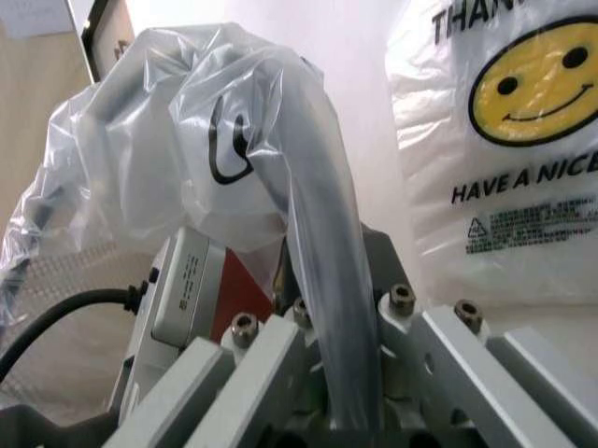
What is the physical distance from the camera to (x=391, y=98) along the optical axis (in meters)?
0.40

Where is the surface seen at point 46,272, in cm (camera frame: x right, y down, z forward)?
(-14.6, 2.0, 17.4)

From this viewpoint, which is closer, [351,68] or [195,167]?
[195,167]

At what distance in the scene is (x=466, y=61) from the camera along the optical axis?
0.34m

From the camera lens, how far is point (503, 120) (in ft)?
1.07

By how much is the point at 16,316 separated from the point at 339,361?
7.53 inches

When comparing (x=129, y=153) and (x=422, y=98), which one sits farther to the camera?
(x=422, y=98)

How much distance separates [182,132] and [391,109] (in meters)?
0.37

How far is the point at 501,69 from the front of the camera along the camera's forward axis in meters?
0.32

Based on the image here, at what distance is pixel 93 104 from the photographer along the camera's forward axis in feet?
0.46

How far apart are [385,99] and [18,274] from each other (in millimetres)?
412

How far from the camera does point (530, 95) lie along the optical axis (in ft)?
1.02

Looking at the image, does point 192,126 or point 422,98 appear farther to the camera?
point 422,98

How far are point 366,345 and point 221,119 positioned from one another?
0.253 ft

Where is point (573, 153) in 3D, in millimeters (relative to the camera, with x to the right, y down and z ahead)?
(277, -55, 300)

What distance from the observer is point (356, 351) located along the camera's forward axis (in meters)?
0.09

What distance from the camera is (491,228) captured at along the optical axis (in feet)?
1.18
